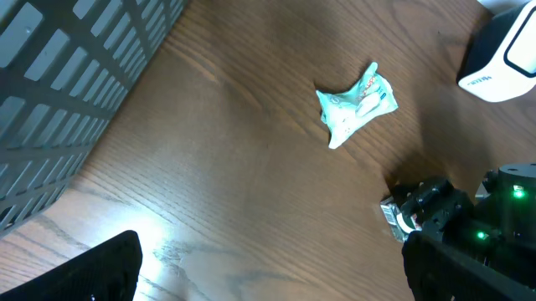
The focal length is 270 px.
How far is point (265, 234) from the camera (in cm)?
36.3
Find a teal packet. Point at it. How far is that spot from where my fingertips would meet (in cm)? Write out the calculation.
Where the fingertips would meet: pixel (267, 247), depth: about 9.5 cm
Teal packet: pixel (350, 108), depth: about 35.1 cm
Ahead = object depth - fingertip depth = 35.1 - 9.5 = 25.6 cm
Right of the fingertips: about 10.4 cm
Down from the fingertips: about -8.9 cm
Total distance = sqrt(ahead^2 + right^2 + down^2) = sqrt(25.6^2 + 10.4^2 + (-8.9)^2) = 29.0 cm
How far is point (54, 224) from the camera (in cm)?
30.5
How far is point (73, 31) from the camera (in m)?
0.150
